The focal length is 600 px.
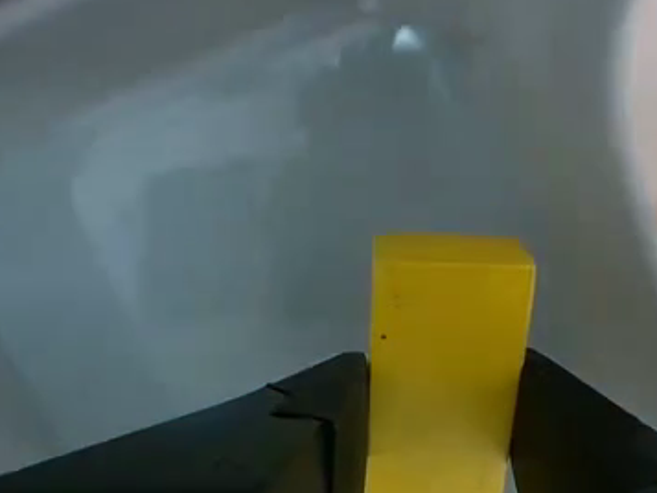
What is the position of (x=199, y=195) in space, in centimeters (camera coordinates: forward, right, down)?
(13.9, -2.9, -1.1)

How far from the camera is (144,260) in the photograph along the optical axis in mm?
142

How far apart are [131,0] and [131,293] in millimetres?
64

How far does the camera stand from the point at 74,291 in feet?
0.470

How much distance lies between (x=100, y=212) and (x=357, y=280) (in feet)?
0.200

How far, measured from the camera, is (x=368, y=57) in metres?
0.131

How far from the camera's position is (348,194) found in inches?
5.39

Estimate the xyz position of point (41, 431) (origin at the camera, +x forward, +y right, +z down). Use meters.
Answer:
(0.152, -0.071, 0.046)

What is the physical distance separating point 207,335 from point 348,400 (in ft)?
0.219

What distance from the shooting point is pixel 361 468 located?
0.099 metres

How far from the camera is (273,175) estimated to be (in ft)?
0.450

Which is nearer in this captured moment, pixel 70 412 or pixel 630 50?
pixel 630 50

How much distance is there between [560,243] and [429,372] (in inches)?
2.38

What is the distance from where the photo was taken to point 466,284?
0.090 metres

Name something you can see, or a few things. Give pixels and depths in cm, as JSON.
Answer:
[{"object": "yellow block", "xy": [449, 355], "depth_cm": 9.3}]

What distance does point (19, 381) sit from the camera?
5.87 inches
